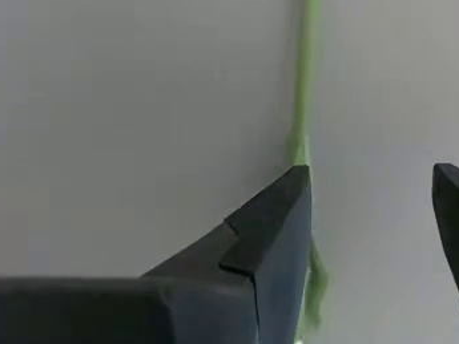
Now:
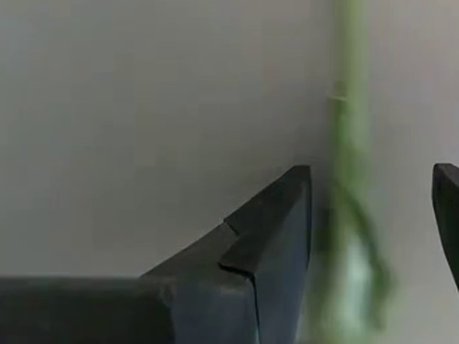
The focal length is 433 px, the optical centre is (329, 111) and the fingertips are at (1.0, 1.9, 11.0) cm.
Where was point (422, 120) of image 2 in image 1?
[360, 153]
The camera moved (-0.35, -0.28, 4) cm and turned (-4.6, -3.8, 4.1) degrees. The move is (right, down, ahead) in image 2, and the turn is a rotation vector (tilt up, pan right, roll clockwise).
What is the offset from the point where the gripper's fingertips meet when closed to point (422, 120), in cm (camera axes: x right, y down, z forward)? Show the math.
Match in image 1: (360, 153)
Lens distortion: small
Corrected for the turn = (360, 153) rotated by (4.6, 3.8, -4.1) degrees = (391, 115)
Disparity in x = 391 - 422 = -31 px
Pixels from centre = 391 - 329 = 62 px
Depth = (focal length * move right - pixels from centre * move ahead) / disparity = (433 * (-0.35) - 62 * 4) / (-31) = (-151.55 - 248) / (-31) = -399.55 / (-31) = 12.9 cm
Right of the camera = (x - centre x) * depth / focal length = (422 - 329) * 12.9 / 433 = 2.8 cm
Down from the camera = (y - centre y) * depth / focal length = (120 - 111) * 12.9 / 433 = 0.3 cm
Offset = (right, down, depth) - fingertips = (2.8, 0.3, 12.9) - (1.0, 1.9, 11.0) = (1.8, -1.6, 1.9) cm
Between the fingers? no
